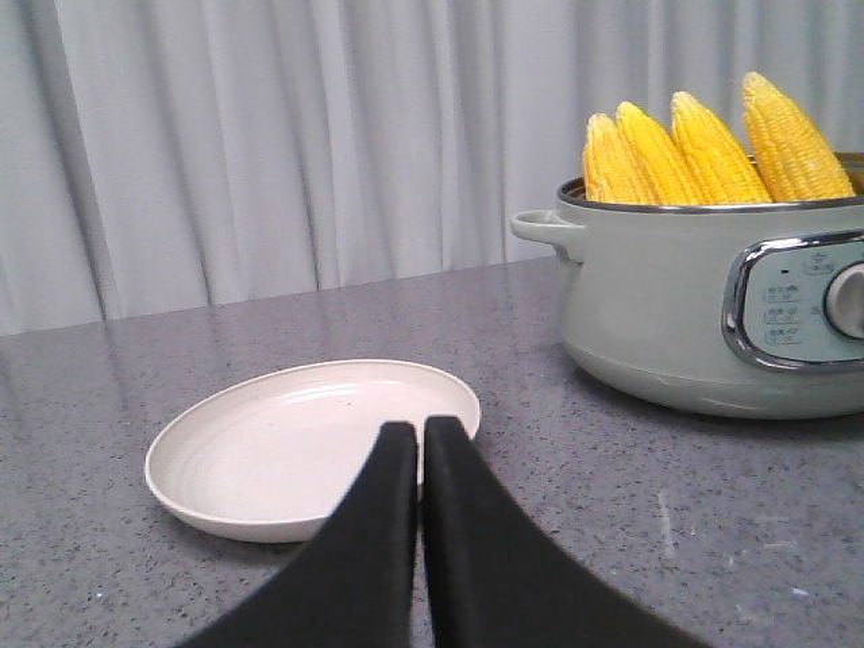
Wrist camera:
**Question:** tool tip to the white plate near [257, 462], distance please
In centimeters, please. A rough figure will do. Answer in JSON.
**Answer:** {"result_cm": 31}

